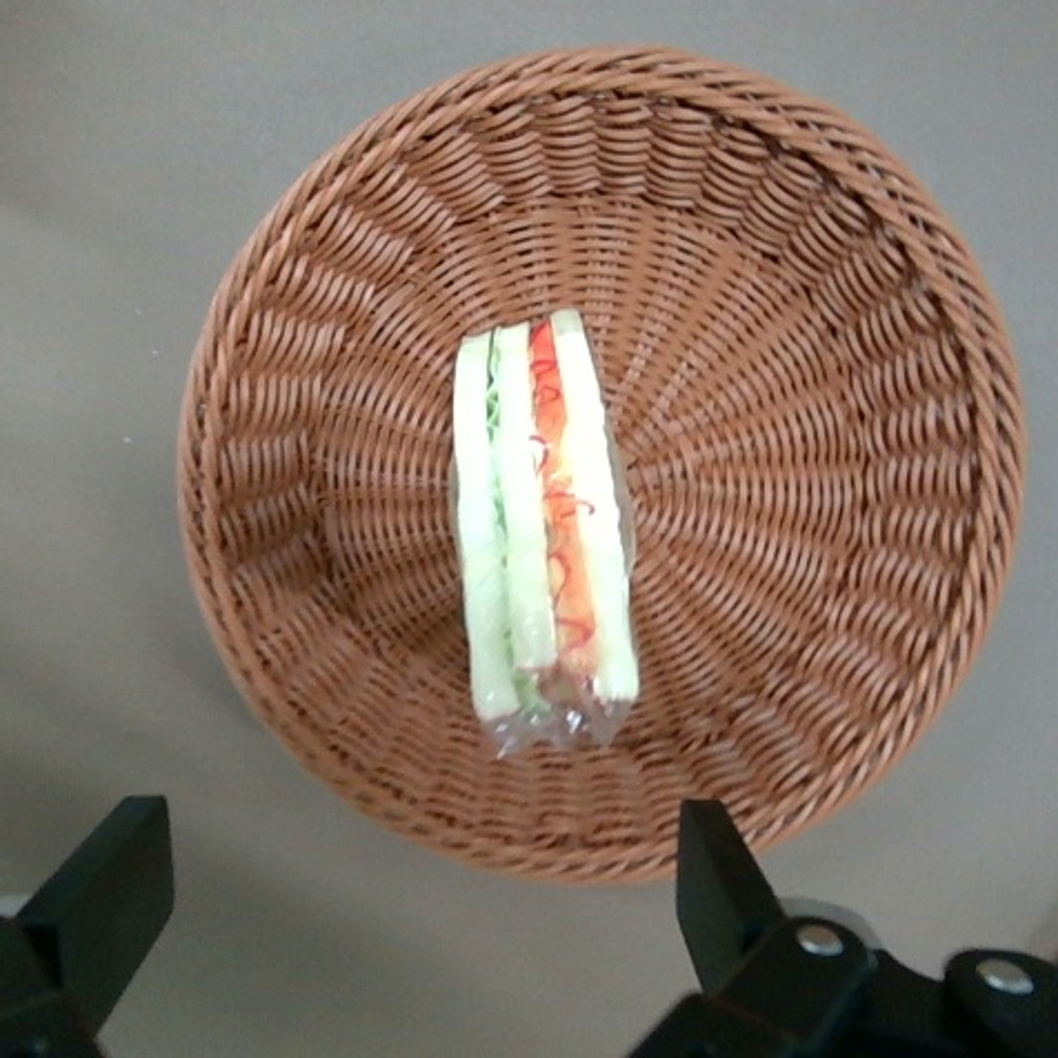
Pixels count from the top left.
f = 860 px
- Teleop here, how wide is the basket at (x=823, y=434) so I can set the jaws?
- ~28.9 cm.
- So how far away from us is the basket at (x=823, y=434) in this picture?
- ~32.9 cm.
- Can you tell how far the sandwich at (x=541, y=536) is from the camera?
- ~25.4 cm.
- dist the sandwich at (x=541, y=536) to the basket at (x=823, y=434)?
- ~14.1 cm.
